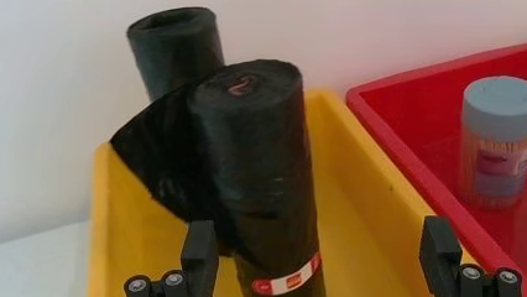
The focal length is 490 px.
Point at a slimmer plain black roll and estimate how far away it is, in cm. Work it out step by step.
Pixel: (175, 48)
Opposite edges: (137, 64), (218, 32)
Size in the image = √((218 − 137)² + (64 − 32)²) = 87 px
Actual size ≈ 4.6 cm
Depth = focal length × actual size ÷ size in the image = 490 × 4.6 ÷ 87 = 25.9 cm
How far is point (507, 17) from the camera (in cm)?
43.3
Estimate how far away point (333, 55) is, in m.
0.39
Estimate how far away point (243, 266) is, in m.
0.22
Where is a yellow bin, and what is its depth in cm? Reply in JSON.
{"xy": [114, 295], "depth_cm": 25.1}
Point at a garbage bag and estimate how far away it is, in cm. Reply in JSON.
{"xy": [262, 171], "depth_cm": 18.4}
